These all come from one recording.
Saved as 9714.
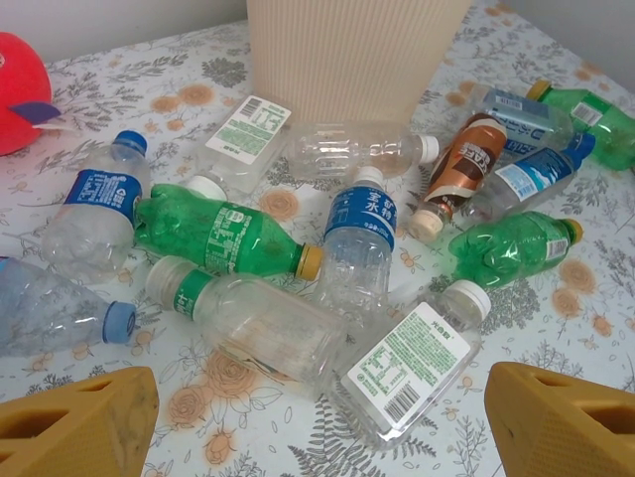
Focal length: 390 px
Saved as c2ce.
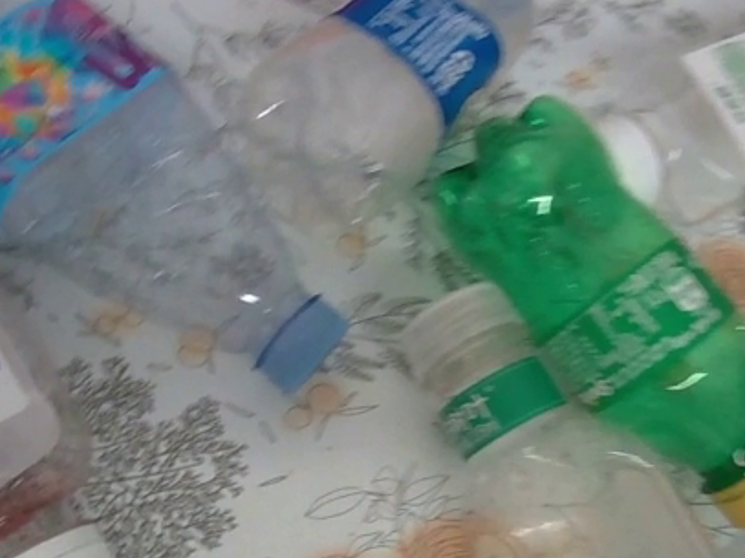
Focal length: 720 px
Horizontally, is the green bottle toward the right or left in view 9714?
right
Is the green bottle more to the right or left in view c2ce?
right
